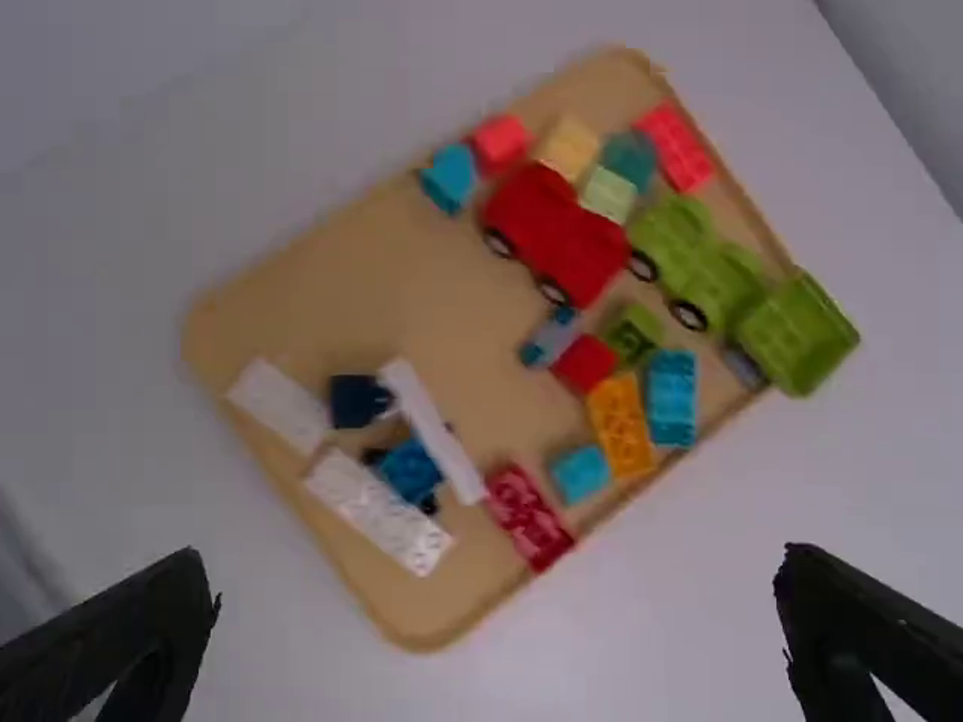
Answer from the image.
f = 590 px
Question: Along the line the hand is pointing, how far ahead of the fingertips does the yellow lego block near 617,414 lie? I need it in inches. Tell me briefly.
Answer: Roughly 10.3 inches.

Question: Operator question: is the yellow lego block near 617,414 to the gripper's left in this view? Reply YES or NO.
Answer: NO.

